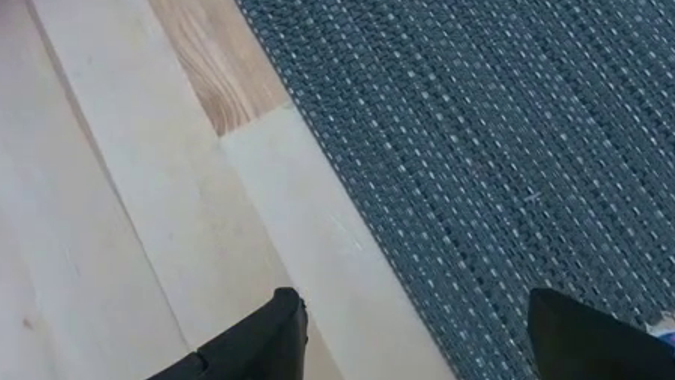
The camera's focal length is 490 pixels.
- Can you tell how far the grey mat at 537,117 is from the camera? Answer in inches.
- 7.2in.
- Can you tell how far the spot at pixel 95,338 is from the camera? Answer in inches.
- 7.1in.
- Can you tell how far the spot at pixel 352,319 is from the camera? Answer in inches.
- 6.7in.
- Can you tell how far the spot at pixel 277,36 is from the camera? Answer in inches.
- 8.1in.
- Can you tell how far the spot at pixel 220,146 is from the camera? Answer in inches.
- 7.7in.
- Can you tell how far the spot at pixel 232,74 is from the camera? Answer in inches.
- 8.0in.
